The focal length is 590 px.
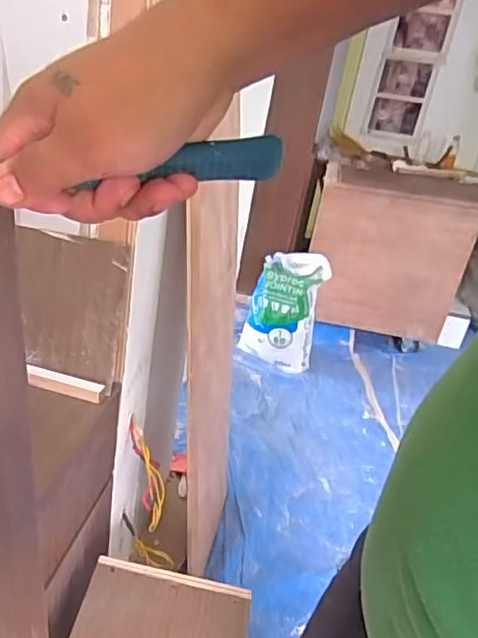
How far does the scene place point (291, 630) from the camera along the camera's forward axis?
1.354 m

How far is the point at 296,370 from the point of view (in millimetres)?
2680

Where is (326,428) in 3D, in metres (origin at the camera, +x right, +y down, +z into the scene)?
(0.318, 0.432, 2.286)

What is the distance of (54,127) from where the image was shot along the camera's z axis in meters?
0.272

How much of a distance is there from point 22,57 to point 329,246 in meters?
1.878

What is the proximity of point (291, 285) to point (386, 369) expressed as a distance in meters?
0.664

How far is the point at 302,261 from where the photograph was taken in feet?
8.478

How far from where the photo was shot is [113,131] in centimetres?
27.4

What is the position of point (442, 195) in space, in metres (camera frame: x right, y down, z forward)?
(0.841, -0.494, 2.805)

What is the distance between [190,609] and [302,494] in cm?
104.1

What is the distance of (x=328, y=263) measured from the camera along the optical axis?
8.486 feet

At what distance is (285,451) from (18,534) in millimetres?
1684

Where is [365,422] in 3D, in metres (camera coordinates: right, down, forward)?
(0.486, 0.431, 2.420)

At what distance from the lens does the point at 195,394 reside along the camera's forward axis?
1.208 meters

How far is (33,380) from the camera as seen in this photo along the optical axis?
3.095 feet

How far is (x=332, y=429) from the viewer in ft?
7.530
